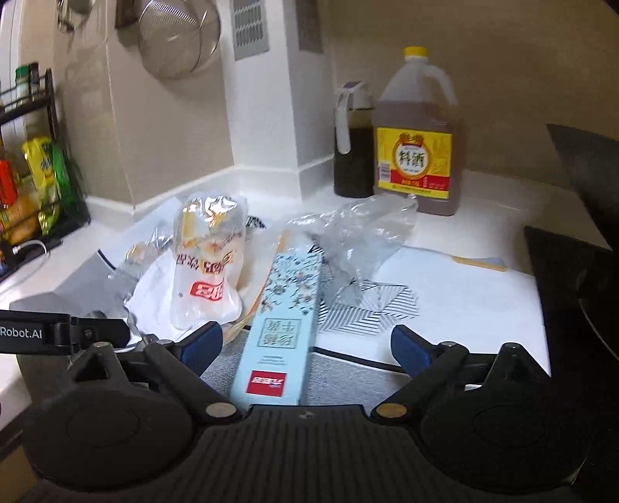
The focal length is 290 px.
Pixel (x=139, y=195) appears at a camera distance of 38.8 centimeters.
The distance separating pixel (x=109, y=390) and pixel (x=139, y=195) is roughly 42.0 centimeters.
Comparing how far pixel (x=287, y=303) and pixel (x=370, y=246) are from the camera, the farther is pixel (x=370, y=246).
The photo places pixel (x=283, y=317) at a depth of 19.0 centimeters.
